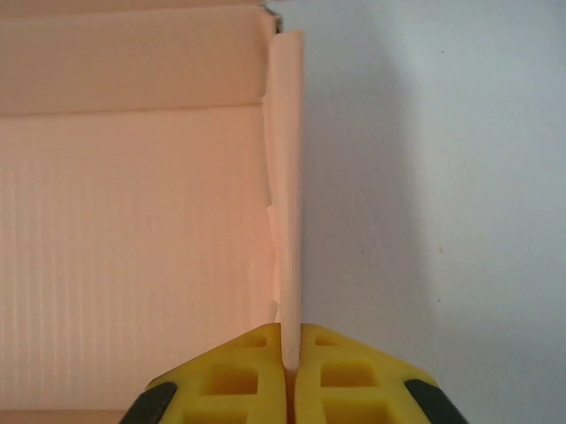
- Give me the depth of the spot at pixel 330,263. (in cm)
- Depth: 10.4cm.
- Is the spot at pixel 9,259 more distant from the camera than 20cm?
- no
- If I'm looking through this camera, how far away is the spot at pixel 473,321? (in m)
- The camera is 0.097m from the spot at pixel 473,321.
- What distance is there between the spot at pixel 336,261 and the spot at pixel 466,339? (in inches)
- I'd say 1.7in.
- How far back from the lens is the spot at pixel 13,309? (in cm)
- Roughly 12.5cm from the viewpoint.
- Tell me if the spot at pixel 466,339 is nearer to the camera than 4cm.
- no
